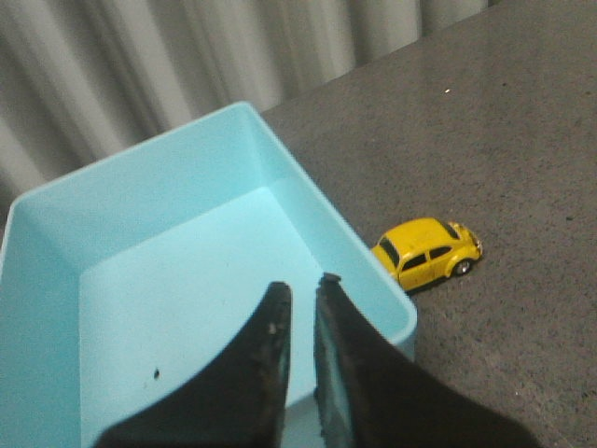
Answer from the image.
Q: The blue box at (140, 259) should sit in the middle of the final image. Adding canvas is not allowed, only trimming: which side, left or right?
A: Right
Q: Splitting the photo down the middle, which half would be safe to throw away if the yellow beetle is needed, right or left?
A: Left
